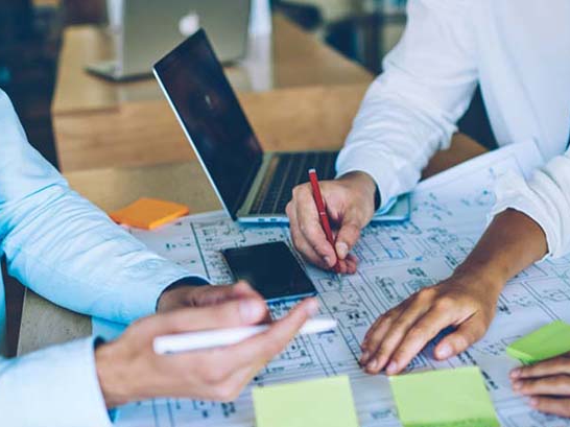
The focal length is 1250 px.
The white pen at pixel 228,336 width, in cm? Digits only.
1.0
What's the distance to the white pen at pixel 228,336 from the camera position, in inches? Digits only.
35.1
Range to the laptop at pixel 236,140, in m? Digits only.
1.371
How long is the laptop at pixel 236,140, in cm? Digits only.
31.1
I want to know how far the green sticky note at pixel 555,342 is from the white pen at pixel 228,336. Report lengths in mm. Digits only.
279
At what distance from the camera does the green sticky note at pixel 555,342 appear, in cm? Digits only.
100.9
